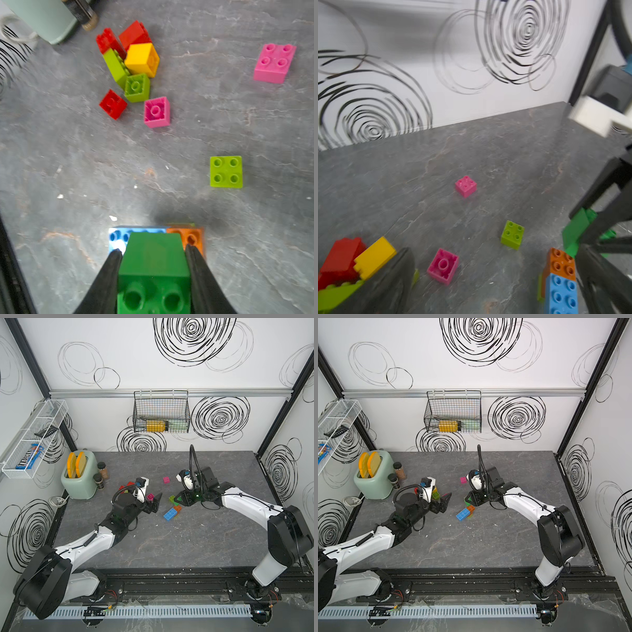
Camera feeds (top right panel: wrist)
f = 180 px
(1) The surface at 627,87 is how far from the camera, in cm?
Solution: 11.8cm
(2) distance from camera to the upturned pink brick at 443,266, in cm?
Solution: 25.9cm
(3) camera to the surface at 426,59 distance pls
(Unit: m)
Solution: 0.448m
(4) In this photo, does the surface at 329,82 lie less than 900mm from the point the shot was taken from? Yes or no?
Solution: yes
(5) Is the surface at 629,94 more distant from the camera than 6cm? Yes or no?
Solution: yes
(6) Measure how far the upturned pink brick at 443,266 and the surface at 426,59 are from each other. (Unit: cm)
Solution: 42.2cm
